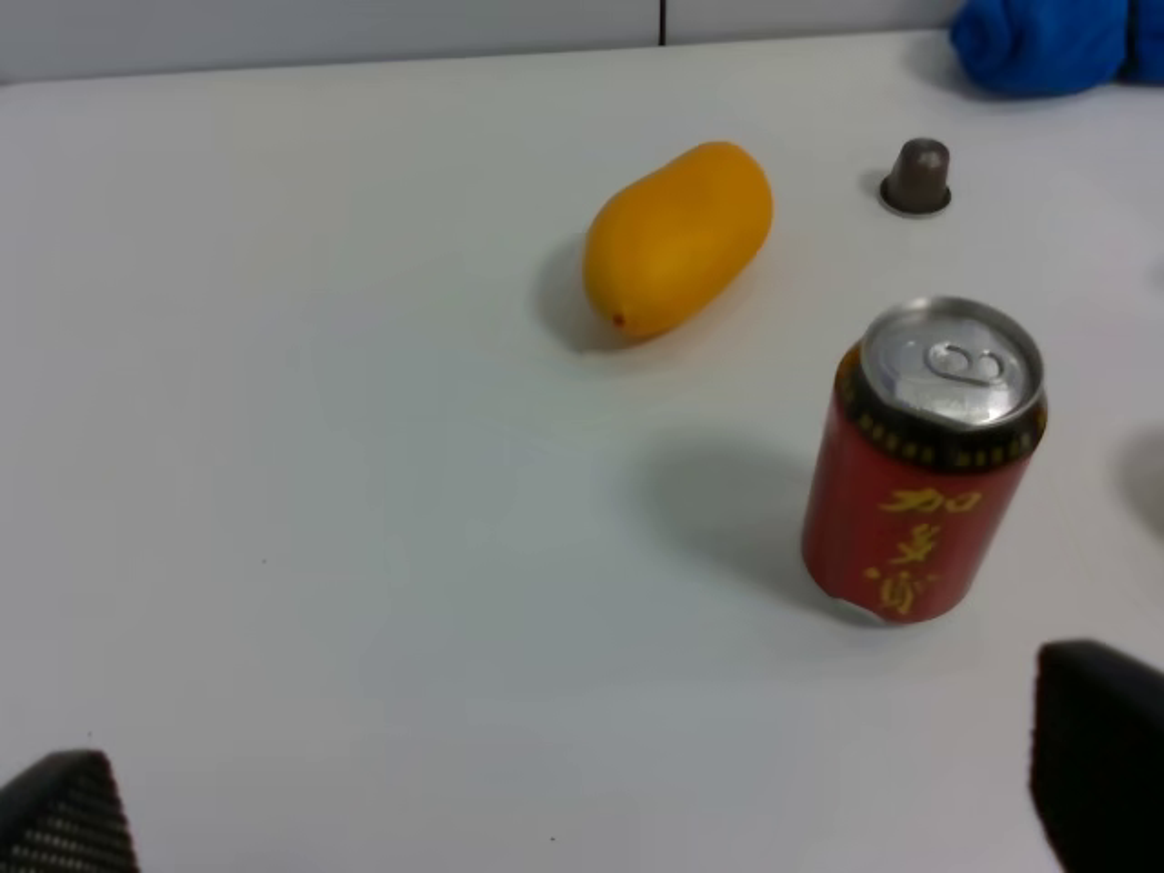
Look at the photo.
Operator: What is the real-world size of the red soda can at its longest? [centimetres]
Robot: 11.7 cm end to end.
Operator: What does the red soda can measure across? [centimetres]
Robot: About 6.4 cm, judging by the image.
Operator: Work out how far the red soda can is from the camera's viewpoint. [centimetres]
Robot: 33.6 cm or so.
